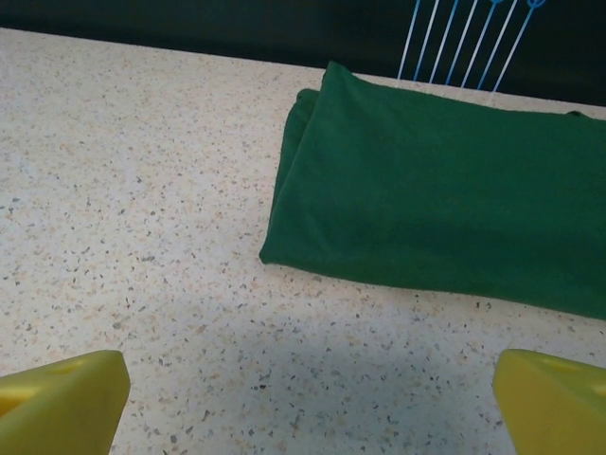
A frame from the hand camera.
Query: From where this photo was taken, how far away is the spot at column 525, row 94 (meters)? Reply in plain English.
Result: The z-distance from the camera to the spot at column 525, row 94 is 0.418 m.
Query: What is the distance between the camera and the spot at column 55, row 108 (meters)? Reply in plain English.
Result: The estimated depth of the spot at column 55, row 108 from the camera is 0.321 m.
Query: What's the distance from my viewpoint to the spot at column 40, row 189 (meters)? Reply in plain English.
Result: The spot at column 40, row 189 is at a depth of 0.252 m.
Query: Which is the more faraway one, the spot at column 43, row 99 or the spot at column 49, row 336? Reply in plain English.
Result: Looking at the spot at column 43, row 99 and the spot at column 49, row 336, the one further back is the spot at column 43, row 99.
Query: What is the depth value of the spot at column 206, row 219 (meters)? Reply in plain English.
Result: The depth of the spot at column 206, row 219 is 0.245 m.
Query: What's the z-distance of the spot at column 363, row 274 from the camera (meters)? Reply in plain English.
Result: Looking through the camera, the spot at column 363, row 274 is about 0.211 m away.
